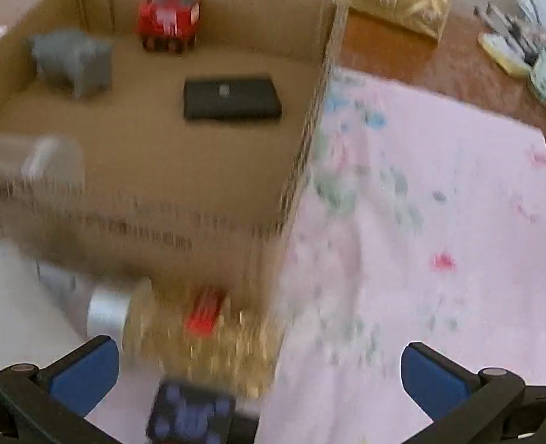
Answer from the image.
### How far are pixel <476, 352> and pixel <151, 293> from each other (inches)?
7.2 inches

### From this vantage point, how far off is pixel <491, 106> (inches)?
15.1 inches

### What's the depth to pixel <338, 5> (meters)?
0.320 meters

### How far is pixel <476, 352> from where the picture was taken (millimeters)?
230 millimeters

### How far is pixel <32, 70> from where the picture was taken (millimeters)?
316 millimeters

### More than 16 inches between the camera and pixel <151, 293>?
no

